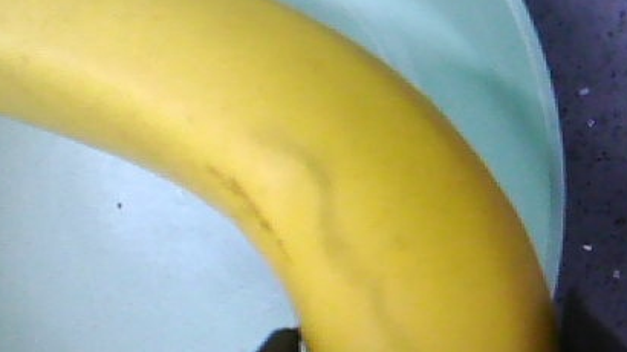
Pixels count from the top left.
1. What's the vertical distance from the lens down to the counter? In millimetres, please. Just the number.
261
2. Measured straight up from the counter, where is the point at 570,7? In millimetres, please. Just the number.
0
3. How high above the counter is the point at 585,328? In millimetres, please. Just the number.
162
